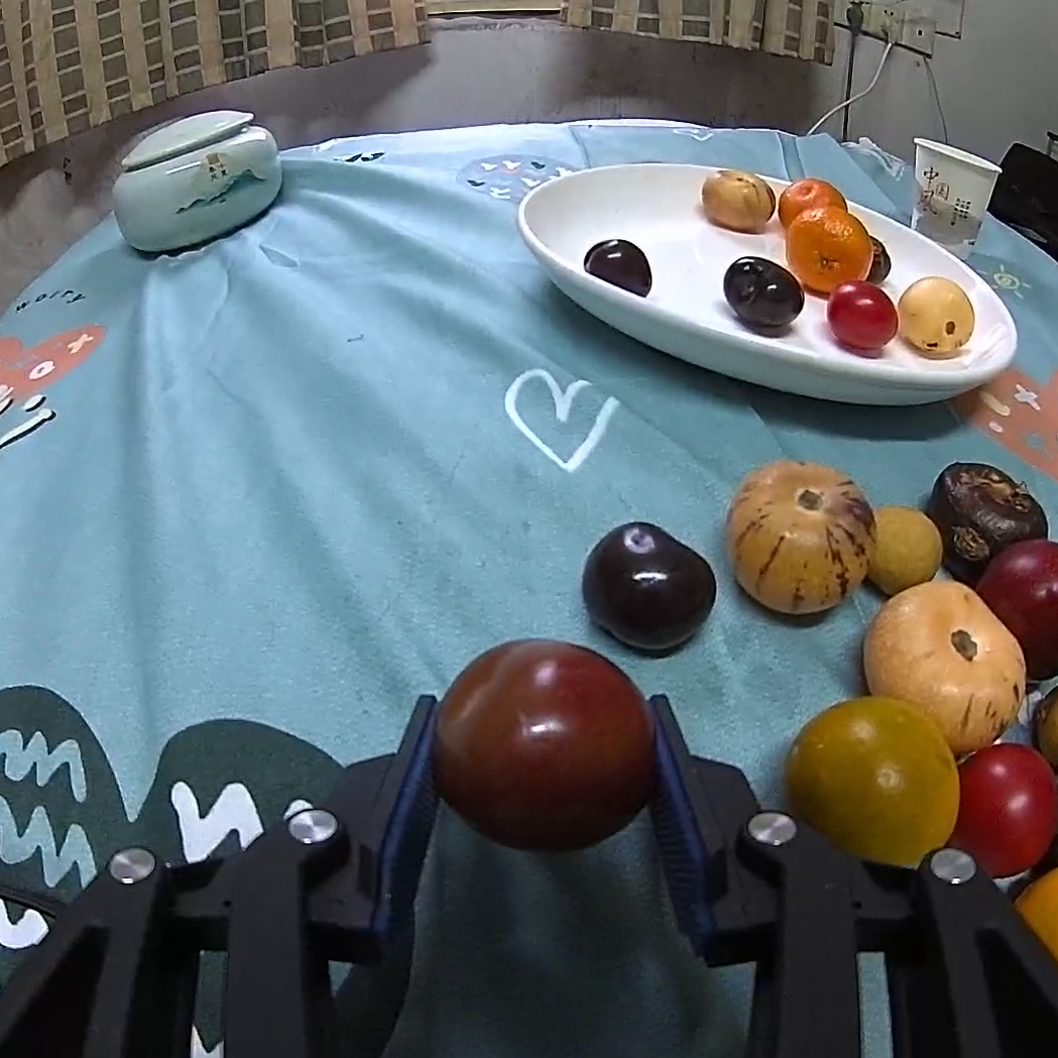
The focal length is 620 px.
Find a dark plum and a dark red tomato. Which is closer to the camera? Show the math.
Dark plum: at (644, 586), depth ~ 14.4 cm
Dark red tomato: at (544, 745), depth ~ 9.1 cm
Compare the depths: 9.1 < 14.4
Closer to the camera: dark red tomato
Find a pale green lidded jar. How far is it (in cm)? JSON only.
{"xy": [198, 181], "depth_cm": 32.3}
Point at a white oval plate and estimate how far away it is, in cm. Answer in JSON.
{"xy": [639, 206], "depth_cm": 32.7}
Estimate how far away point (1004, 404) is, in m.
0.234
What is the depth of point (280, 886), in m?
0.063
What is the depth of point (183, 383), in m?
0.231
